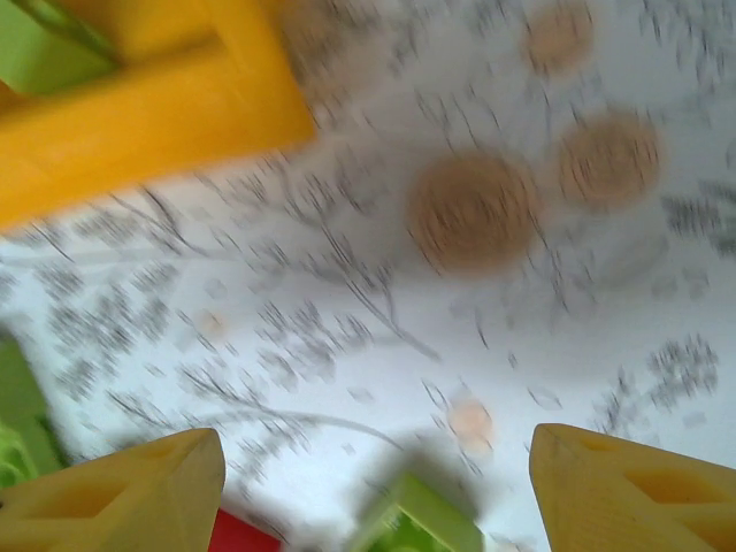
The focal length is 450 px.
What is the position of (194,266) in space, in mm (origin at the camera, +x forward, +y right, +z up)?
(156, -61, 3)

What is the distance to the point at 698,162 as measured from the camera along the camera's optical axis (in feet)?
0.409

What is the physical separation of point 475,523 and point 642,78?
14.5 cm

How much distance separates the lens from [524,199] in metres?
0.134

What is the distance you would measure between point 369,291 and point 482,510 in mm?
80

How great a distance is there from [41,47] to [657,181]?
175mm

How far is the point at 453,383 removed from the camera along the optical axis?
143 mm

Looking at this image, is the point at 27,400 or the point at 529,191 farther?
the point at 27,400

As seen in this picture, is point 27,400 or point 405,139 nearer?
point 405,139

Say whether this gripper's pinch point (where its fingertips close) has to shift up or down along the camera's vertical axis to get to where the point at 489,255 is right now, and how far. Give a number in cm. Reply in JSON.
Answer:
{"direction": "up", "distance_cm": 4.2}

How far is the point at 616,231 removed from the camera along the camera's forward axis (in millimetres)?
130

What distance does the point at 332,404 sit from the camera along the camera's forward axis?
15.1 centimetres

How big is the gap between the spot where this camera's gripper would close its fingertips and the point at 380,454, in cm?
6.2

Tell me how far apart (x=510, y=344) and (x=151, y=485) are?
10.5cm

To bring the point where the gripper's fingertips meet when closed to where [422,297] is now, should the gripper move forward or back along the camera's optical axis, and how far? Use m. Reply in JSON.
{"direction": "forward", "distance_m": 0.049}

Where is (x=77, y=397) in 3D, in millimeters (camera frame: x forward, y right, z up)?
(170, -113, -47)

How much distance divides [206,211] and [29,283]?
0.262ft

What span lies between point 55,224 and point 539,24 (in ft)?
0.584

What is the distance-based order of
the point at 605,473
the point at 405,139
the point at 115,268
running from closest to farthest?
the point at 605,473 < the point at 405,139 < the point at 115,268

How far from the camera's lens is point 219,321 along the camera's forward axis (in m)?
0.156

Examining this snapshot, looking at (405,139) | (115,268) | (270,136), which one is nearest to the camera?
(270,136)

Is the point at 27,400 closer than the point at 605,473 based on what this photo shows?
No

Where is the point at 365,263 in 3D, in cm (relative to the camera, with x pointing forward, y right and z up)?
(14.5, -0.2, 0.4)

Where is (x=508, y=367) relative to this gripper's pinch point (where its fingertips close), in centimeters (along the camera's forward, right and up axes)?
(4.6, 4.2, 0.7)

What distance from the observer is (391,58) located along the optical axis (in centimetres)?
13.7

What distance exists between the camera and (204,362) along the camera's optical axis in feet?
0.521

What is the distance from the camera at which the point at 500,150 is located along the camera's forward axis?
0.134m
